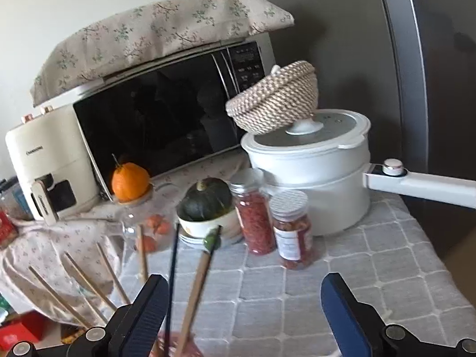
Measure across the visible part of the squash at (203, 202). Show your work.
True size ≈ 8.0 cm
Edges: (196, 182), (209, 220)
Size in pixels = √((209 − 196)² + (220 − 182)²) = 40 px
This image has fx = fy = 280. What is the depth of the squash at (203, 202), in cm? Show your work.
Depth = focal length × true size / size in pixels = 280 × 8.0 / 40 = 56.0 cm
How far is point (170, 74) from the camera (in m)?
0.537
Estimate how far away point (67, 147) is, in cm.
58.6
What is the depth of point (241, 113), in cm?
47.0
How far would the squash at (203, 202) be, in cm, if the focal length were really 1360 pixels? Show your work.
Depth = focal length × true size / size in pixels = 1360 × 8.0 / 40 = 272.0 cm
